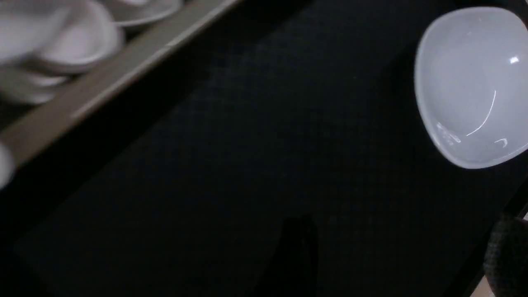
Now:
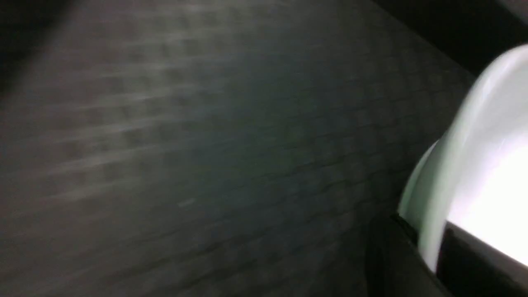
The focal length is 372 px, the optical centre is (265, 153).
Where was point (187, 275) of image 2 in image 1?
[339, 118]
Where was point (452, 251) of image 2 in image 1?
on the gripper
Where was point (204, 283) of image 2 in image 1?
[345, 125]
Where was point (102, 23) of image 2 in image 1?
out of view
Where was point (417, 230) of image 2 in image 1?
on the gripper
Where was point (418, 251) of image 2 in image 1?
on the gripper
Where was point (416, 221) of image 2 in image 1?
on the gripper
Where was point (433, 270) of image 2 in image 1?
on the gripper
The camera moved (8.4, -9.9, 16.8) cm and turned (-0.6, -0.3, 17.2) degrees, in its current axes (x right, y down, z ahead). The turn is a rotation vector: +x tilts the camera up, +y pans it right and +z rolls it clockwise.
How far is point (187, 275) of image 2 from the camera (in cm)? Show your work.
Match in image 1: (339, 118)
Lens distortion: small
With the camera's turn undone = (339, 118) rotated by (0.6, 0.3, -17.2) degrees = (327, 93)
Disparity in y = 93 - 275 = -182 px
Pixels from centre = 93 - 153 = -60 px
Depth = (focal length · move down - pixels from centre · move ahead) / disparity = (372 · (-9.9) - (-60) · 16.8) / (-182) = (-3682.8 - (-1008)) / (-182) = -2674.8 / (-182) = 14.7 cm
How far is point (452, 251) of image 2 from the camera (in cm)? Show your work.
Match in image 1: it moves with the camera, so can't triangulate
Depth by eye ≈ 9.3 cm
